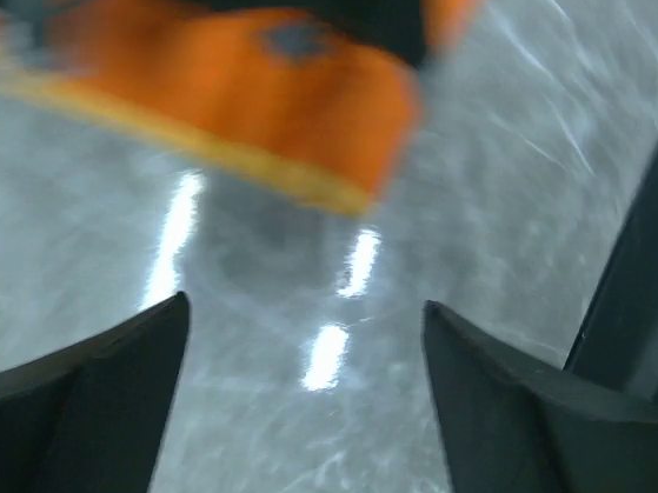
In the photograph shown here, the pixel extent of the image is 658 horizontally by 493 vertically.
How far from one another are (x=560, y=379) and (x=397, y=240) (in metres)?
0.171

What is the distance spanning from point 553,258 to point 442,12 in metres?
0.150

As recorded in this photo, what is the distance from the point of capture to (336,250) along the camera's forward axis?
0.250 metres

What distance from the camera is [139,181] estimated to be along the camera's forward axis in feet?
0.753

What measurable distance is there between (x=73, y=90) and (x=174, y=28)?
5.6 cm

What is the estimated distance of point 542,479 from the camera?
0.067 meters

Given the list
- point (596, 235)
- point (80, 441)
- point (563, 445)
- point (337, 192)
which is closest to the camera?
point (563, 445)

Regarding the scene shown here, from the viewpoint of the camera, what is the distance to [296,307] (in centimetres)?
25.1

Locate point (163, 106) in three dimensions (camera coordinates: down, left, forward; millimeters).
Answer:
(-66, 79, 218)

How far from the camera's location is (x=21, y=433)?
6.6cm

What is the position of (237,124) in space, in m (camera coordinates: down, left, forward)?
(-0.059, 0.044, 0.223)

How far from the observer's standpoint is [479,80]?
0.247 metres

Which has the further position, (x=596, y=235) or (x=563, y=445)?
(x=596, y=235)

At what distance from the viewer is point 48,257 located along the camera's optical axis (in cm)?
22.8

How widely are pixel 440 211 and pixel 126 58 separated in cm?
17.5

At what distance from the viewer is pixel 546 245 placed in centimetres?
26.8

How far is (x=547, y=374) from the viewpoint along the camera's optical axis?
88 millimetres

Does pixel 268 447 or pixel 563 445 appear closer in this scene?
pixel 563 445

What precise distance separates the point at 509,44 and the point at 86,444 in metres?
0.260

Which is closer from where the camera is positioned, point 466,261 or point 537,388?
point 537,388

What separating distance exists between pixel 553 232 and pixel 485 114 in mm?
80

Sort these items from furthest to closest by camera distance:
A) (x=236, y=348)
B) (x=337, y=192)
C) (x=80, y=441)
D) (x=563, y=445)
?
(x=236, y=348)
(x=337, y=192)
(x=80, y=441)
(x=563, y=445)

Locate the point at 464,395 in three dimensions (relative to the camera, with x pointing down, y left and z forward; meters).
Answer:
(0.034, -0.031, 0.104)
